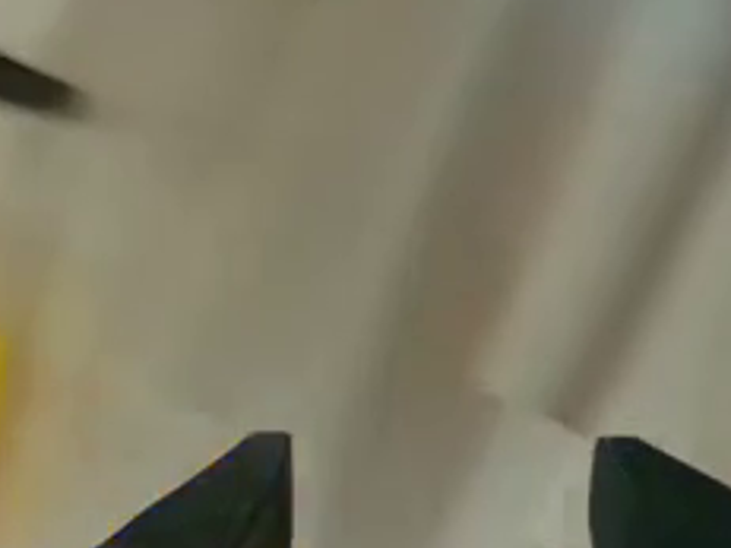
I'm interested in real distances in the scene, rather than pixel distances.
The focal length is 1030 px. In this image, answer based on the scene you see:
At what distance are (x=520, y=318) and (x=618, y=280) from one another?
3.5cm

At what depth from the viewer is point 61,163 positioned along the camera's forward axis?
0.35 m

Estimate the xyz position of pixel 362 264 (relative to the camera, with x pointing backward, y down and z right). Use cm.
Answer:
(-34.7, -0.3, -0.1)

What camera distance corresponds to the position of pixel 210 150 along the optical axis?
349mm

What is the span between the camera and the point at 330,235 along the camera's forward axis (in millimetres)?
348

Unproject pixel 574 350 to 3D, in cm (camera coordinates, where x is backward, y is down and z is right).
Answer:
(-34.5, 2.6, 7.0)

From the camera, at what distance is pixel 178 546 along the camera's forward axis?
7.7cm

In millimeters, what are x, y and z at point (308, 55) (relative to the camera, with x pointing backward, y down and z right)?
(-349, -73, -19)

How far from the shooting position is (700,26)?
34.5cm

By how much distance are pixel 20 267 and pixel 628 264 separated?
0.21 meters

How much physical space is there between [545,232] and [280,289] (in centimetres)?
9.2

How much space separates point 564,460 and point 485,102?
0.12 m

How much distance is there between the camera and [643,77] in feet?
1.13

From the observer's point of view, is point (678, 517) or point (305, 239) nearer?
point (678, 517)

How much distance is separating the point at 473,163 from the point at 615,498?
10.10 inches

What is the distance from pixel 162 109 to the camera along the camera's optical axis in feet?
1.15

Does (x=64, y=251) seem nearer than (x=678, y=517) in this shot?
No

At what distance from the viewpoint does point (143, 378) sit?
1.144ft

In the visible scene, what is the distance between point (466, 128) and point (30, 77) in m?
0.14

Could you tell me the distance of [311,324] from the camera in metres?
0.35
